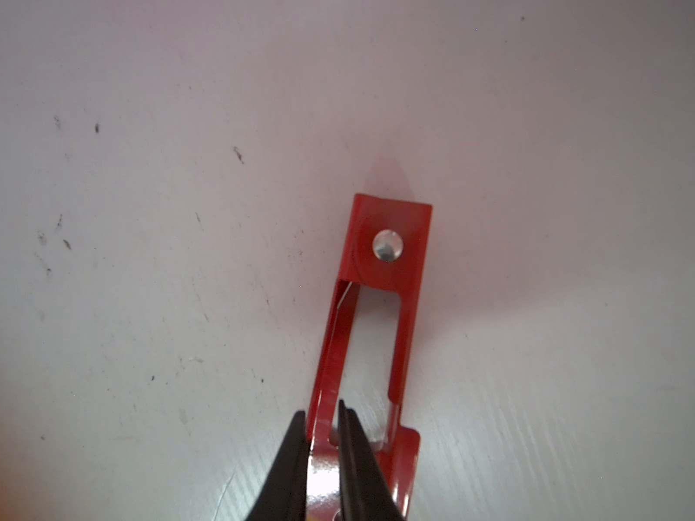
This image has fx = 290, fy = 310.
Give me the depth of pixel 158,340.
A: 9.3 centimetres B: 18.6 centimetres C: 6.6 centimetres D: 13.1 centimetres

D

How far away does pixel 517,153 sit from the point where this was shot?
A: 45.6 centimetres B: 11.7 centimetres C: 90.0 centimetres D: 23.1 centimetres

B

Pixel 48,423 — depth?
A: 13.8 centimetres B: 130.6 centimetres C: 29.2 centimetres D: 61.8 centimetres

A

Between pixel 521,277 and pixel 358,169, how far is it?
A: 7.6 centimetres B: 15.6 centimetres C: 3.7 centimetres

A

